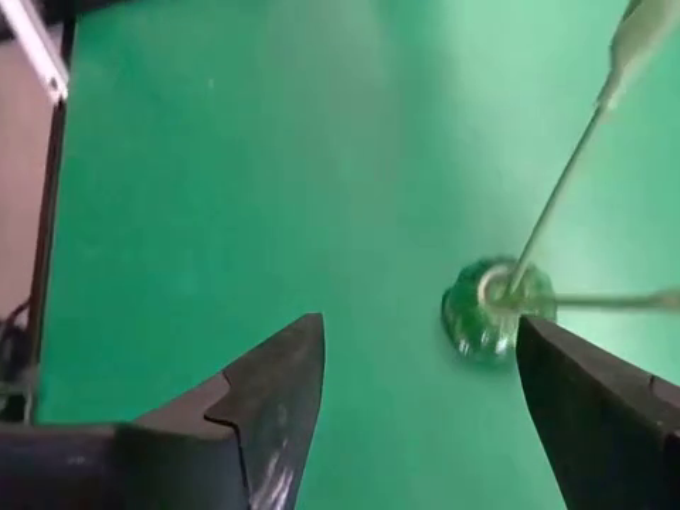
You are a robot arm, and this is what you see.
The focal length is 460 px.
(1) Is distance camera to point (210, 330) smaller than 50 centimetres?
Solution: yes
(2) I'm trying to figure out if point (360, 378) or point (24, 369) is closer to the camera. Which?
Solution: point (360, 378)
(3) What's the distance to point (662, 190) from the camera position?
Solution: 28.4 centimetres
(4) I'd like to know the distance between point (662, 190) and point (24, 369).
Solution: 50.4 centimetres
